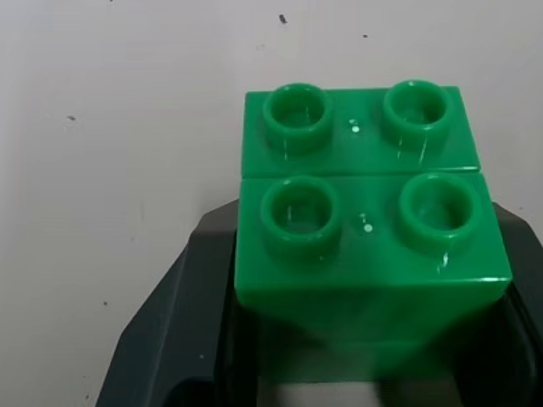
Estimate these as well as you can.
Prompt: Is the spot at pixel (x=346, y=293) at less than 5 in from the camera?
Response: Yes

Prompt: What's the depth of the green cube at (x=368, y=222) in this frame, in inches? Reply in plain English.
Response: Looking through the camera, the green cube at (x=368, y=222) is about 2.7 in away.

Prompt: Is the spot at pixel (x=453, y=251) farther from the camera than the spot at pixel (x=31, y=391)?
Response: No

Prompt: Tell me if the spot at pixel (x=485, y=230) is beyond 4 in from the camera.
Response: No

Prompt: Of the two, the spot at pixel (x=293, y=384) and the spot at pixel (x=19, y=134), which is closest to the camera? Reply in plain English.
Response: Of the spot at pixel (x=293, y=384) and the spot at pixel (x=19, y=134), the camera is closer to the spot at pixel (x=293, y=384).

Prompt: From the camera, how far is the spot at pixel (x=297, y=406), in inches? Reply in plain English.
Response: The camera is separated from the spot at pixel (x=297, y=406) by 3.3 in.

